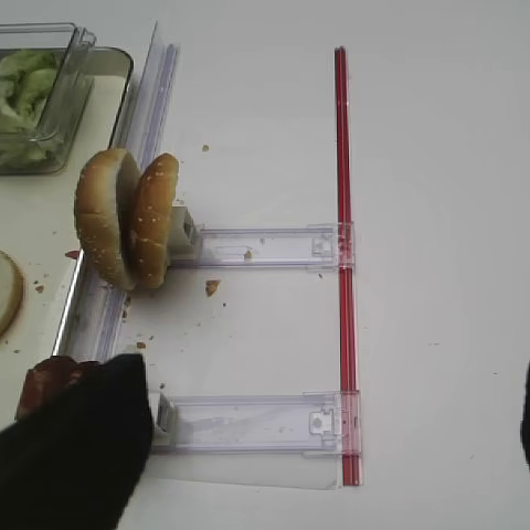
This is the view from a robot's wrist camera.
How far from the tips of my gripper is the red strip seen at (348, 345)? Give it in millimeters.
252 millimeters
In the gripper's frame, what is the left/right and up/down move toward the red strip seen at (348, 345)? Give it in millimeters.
9 millimeters to the right / 123 millimeters down
